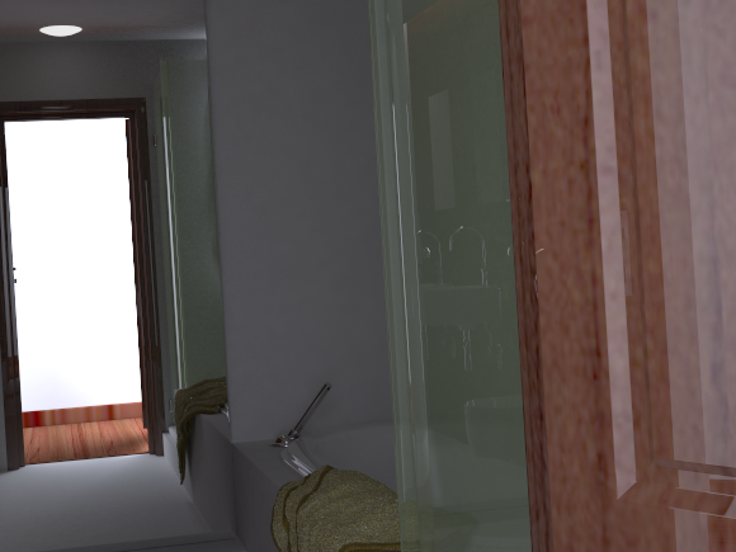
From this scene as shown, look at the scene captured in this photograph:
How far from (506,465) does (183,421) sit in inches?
88.0

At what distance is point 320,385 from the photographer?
392 centimetres

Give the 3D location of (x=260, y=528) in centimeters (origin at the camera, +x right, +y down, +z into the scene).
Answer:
(-32, 76, 339)

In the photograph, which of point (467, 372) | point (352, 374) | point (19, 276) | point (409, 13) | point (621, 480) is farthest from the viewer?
point (352, 374)

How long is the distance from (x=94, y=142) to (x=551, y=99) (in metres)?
2.74

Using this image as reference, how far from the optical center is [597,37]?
44.3 inches

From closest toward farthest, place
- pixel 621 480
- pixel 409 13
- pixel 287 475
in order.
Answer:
pixel 621 480 < pixel 409 13 < pixel 287 475

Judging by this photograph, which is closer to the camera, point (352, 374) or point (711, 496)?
point (711, 496)

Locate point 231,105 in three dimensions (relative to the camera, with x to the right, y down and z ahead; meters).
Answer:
(-0.47, -0.58, 3.82)

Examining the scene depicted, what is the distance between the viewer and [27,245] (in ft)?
11.8

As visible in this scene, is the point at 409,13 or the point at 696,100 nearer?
the point at 696,100

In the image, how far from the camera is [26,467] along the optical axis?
3.62 meters

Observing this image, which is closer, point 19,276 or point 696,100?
point 696,100

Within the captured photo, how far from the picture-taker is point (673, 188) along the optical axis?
107 cm

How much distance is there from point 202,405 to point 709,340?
2.88 m

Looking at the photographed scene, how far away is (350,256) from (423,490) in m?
1.93

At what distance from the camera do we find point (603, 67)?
44.3 inches

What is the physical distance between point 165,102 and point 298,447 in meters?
1.23

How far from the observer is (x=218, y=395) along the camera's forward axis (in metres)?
3.80

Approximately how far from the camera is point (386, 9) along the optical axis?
210 cm

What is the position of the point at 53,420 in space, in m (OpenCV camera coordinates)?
(-1.03, 0.48, 3.64)

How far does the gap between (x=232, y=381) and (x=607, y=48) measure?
2856 millimetres

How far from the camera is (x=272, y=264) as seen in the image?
3867mm
